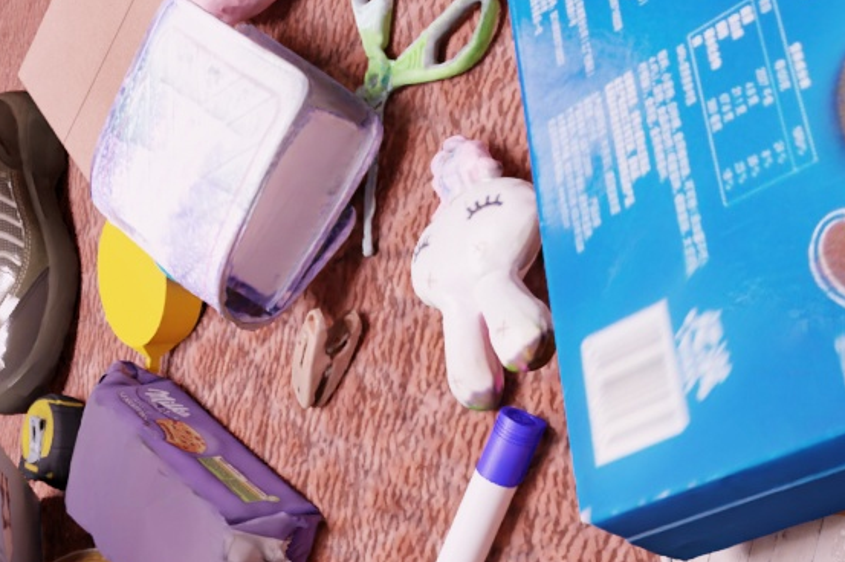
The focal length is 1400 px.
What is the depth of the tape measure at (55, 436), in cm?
92.0
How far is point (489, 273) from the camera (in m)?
0.570
